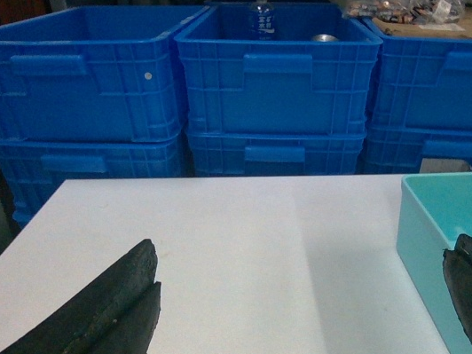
How far is the blue box at (417, 225) beyond where the jaws currently end, along the gripper axis? Around 21.2 cm.
To grab the blue box at (417, 225), do I steer left or right? Right.
